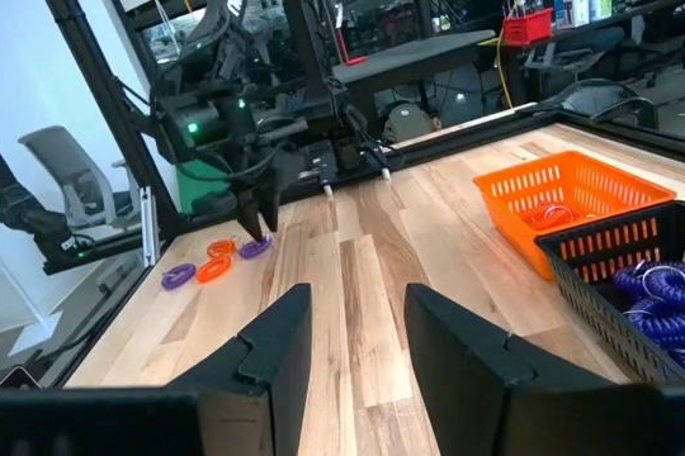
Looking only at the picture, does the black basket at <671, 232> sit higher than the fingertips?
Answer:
yes
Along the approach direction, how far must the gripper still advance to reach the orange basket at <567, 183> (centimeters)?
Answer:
about 33.9 centimeters
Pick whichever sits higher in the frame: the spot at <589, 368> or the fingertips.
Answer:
the fingertips
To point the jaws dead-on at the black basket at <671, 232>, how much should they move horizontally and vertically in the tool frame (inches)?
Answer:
9.9 inches right, then 2.1 inches down
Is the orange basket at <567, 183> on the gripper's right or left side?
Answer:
right
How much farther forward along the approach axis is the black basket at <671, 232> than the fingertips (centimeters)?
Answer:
about 19.3 centimeters
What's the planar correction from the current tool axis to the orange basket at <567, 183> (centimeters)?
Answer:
25.3 centimeters right, then 5.3 centimeters down
